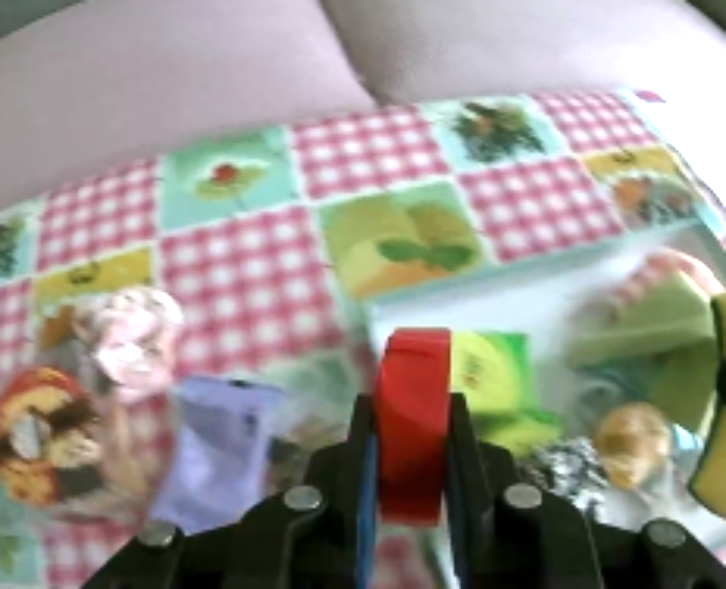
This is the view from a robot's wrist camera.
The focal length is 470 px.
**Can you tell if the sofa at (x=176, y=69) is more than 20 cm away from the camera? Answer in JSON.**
{"answer": true}

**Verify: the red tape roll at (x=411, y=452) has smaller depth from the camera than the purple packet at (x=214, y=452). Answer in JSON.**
{"answer": true}

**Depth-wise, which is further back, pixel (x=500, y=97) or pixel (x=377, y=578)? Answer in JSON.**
{"answer": "pixel (x=500, y=97)"}

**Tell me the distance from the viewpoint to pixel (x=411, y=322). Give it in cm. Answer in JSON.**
{"answer_cm": 30.8}

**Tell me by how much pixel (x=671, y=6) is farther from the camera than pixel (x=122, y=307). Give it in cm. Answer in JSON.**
{"answer_cm": 32.0}

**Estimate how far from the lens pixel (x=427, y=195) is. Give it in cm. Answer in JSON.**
{"answer_cm": 36.9}

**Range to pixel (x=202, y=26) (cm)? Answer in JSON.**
{"answer_cm": 51.7}

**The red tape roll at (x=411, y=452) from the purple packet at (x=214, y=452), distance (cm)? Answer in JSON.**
{"answer_cm": 19.0}

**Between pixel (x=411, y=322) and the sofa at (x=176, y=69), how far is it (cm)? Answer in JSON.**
{"answer_cm": 40.6}

